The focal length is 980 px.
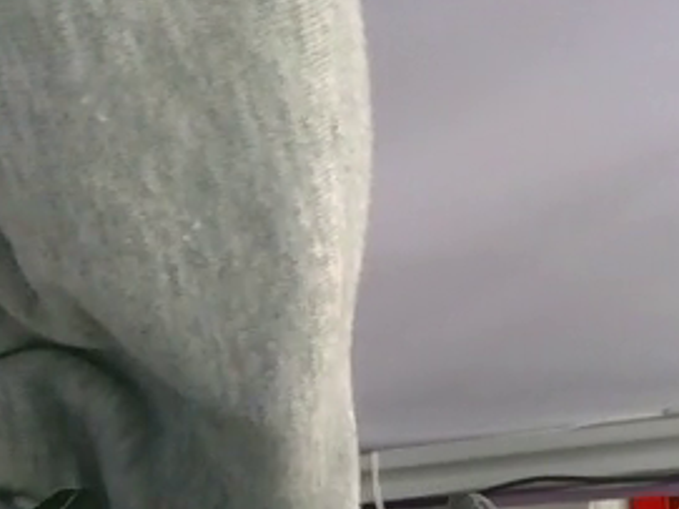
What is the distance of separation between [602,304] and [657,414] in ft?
0.402

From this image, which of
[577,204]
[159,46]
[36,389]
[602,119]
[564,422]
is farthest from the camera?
[564,422]

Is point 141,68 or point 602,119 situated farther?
point 602,119

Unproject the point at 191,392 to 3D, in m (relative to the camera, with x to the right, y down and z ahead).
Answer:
(-0.019, 0.017, 0.122)

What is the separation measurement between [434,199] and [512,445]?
216 mm

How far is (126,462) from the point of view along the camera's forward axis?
0.135 meters

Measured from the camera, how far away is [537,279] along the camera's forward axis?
44.0cm

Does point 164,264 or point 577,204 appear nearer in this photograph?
point 164,264

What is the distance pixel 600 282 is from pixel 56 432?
337 mm

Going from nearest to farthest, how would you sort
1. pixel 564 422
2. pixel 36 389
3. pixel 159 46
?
pixel 159 46, pixel 36 389, pixel 564 422

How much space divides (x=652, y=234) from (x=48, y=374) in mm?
319

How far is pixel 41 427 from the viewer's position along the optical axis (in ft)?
0.455

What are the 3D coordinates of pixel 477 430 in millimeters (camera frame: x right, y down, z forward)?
(80, 103, 568)

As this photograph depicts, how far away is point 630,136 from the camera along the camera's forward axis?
361 mm

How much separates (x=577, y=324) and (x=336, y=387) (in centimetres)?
36.3

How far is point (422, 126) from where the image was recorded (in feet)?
1.199

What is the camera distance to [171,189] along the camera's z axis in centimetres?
11.0

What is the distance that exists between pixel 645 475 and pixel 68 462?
0.457 metres

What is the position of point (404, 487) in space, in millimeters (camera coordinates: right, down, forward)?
(39, 140, 576)

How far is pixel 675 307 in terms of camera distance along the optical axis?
45.2cm

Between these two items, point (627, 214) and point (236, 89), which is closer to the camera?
point (236, 89)

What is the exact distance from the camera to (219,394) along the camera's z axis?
0.120m

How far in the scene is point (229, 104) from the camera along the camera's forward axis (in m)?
0.106
